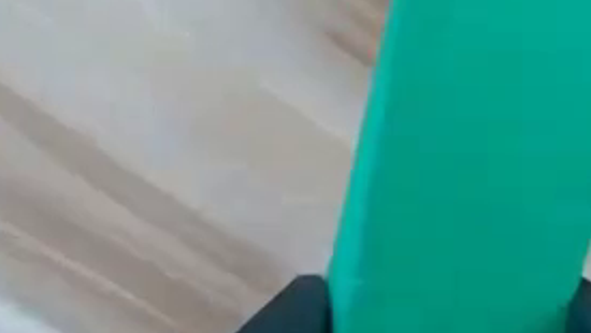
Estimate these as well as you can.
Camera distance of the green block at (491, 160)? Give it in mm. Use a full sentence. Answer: The z-distance from the camera to the green block at (491, 160) is 81 mm.
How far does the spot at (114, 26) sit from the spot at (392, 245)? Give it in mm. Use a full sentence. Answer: In the real scene, the spot at (392, 245) and the spot at (114, 26) are separated by 105 mm, point to point.
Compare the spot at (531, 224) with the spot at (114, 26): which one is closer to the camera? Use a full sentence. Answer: Of the spot at (531, 224) and the spot at (114, 26), the camera is closer to the spot at (531, 224).
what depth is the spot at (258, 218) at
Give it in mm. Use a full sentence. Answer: In camera coordinates, the spot at (258, 218) has a depth of 170 mm.
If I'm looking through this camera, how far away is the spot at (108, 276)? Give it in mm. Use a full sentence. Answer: Relative to the camera, the spot at (108, 276) sits at a depth of 183 mm.
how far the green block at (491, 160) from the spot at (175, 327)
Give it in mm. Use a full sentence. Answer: The direct distance between the green block at (491, 160) and the spot at (175, 327) works out to 124 mm.
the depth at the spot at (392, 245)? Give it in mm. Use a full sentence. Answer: From the lens, the spot at (392, 245) is about 82 mm away.
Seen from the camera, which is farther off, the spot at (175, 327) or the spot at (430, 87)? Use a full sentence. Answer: Of the spot at (175, 327) and the spot at (430, 87), the camera is farther from the spot at (175, 327).
